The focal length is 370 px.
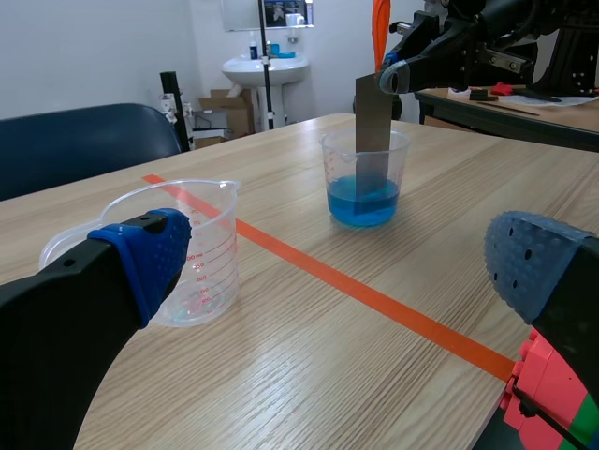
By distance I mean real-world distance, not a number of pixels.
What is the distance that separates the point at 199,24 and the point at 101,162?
2150mm

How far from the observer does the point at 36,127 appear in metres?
0.65

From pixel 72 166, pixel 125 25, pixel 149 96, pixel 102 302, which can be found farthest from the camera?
pixel 149 96

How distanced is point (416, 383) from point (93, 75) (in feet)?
7.82

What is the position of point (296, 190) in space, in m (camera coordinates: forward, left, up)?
(0.495, 0.009, 0.055)

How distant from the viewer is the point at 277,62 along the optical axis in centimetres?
244.2

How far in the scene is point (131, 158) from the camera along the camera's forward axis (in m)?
0.72

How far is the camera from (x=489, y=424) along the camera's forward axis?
199 mm

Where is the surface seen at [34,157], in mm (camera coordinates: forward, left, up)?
(647, 477, 131)

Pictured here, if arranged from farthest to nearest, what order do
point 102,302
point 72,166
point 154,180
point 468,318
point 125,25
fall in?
point 125,25 → point 72,166 → point 154,180 → point 468,318 → point 102,302

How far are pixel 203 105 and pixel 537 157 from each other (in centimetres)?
234.7

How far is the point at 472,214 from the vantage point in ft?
1.37

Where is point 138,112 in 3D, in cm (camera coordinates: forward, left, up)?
(73.8, 33.2, 23.9)

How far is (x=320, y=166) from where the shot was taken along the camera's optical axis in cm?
57.7

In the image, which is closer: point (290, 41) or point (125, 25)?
point (125, 25)

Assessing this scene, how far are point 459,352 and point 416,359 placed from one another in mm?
30

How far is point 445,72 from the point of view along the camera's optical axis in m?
0.33

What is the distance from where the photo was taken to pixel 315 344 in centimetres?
25.3

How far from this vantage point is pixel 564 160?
56.5 cm

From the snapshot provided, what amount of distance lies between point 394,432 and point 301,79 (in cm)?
268.4

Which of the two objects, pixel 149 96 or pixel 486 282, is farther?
pixel 149 96

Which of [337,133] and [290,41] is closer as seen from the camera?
[337,133]

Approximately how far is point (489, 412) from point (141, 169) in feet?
1.88
